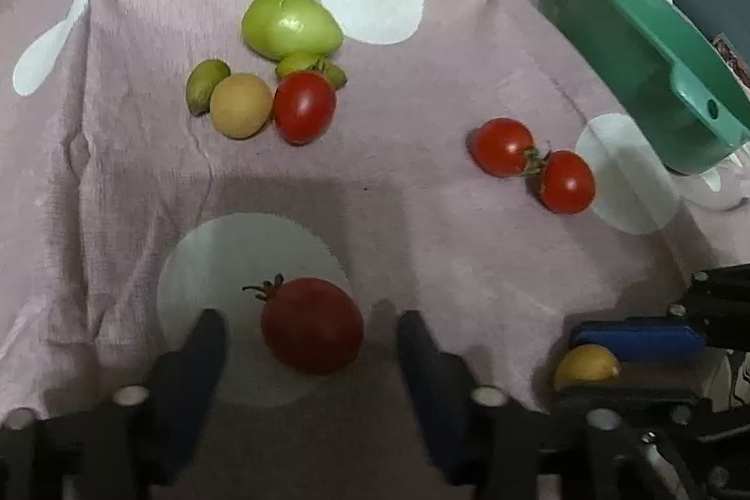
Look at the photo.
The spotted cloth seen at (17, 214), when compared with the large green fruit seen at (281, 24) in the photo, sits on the left.
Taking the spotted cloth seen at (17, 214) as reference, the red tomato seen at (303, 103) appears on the right side in the photo.
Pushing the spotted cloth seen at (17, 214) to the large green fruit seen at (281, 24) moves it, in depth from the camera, farther
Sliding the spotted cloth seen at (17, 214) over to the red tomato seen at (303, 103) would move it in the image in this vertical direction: up.
